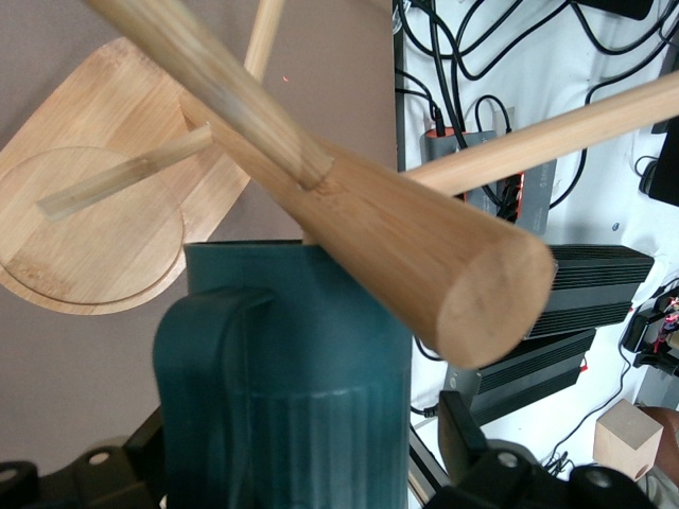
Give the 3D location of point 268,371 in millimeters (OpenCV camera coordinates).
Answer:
(-17, 26, 96)

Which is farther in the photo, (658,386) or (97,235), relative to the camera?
(658,386)

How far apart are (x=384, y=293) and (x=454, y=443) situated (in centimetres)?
8.1

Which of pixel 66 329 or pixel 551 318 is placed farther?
pixel 551 318

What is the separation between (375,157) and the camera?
38.0 centimetres

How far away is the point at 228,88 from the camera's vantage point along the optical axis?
73 mm

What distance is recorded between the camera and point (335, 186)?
3.44 inches

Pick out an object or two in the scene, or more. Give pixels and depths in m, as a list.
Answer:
- cup (286, 375): 0.097 m
- thick wooden peg (423, 256): 0.063 m

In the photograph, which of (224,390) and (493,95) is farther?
(493,95)

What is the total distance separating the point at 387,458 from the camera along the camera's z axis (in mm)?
113

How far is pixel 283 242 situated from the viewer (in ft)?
0.360

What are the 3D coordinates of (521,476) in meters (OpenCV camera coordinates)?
(0.043, 0.053, 0.099)

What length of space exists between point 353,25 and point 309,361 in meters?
0.305

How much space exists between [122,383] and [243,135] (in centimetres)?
35.4

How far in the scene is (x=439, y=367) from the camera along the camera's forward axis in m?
0.587

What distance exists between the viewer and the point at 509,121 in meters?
0.443

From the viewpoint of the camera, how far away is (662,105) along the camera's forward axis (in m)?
0.091

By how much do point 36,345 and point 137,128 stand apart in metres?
0.186
